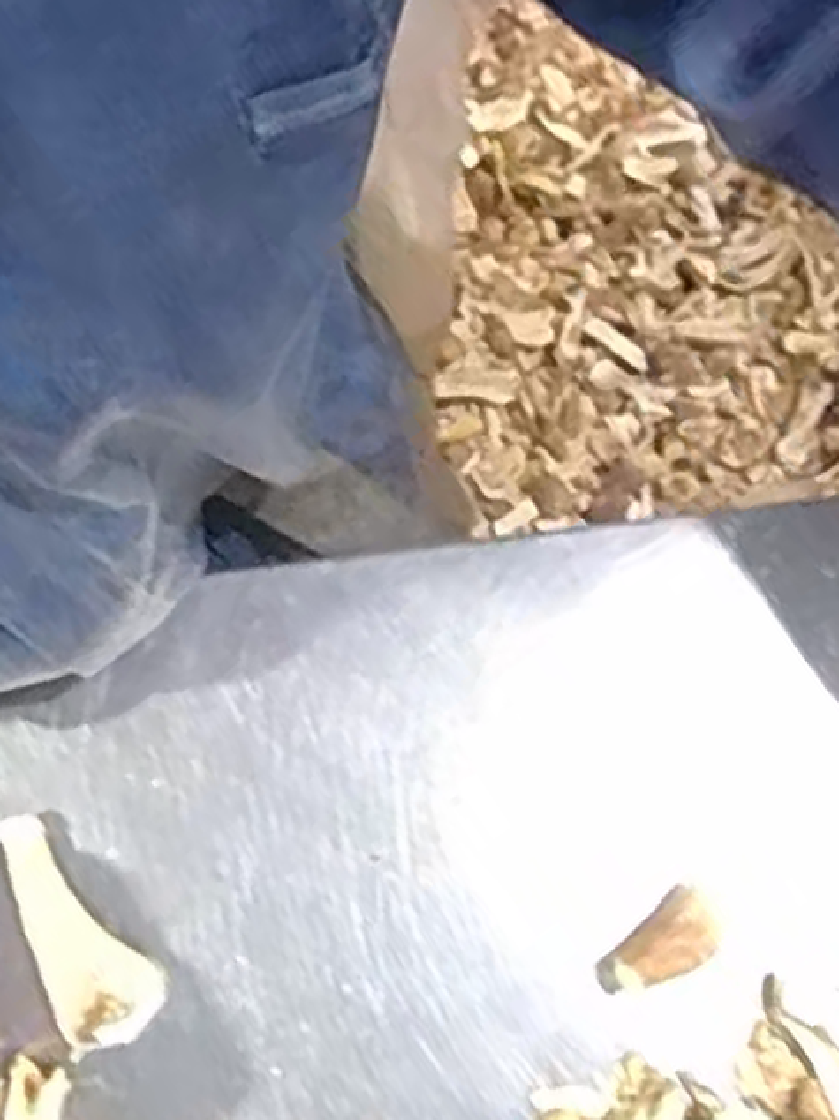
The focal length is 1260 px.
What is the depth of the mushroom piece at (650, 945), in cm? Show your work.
Edge pixels: (608, 993), (708, 894)
Physical span ~ 3.9 cm
Span in pixels = sqrt((708 - 608)**2 + (993 - 894)**2) = 141 px
Distance = focal length * physical span / span in pixels = 1260 * 3.9 / 141 = 34.9 cm
